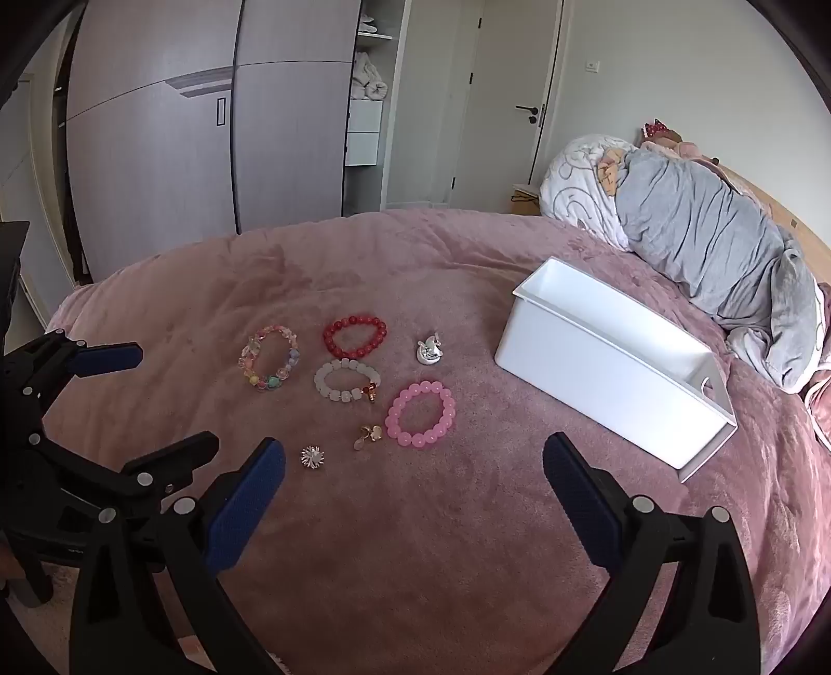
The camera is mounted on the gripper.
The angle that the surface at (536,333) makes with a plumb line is 3°.
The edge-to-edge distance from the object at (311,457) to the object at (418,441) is 6.3 cm.
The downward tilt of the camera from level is 41°.
